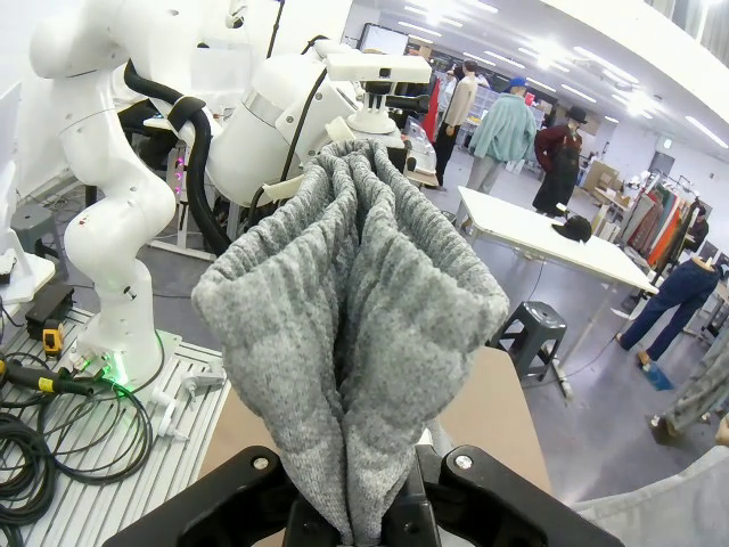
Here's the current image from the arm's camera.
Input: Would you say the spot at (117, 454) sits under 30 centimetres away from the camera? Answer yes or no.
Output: no
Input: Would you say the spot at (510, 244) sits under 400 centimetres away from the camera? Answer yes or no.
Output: yes
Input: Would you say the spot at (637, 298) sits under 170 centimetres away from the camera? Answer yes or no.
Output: no
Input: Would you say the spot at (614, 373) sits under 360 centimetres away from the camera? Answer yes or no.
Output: yes
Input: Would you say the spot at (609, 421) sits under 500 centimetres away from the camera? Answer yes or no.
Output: yes
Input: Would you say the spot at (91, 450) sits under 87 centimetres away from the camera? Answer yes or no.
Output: yes
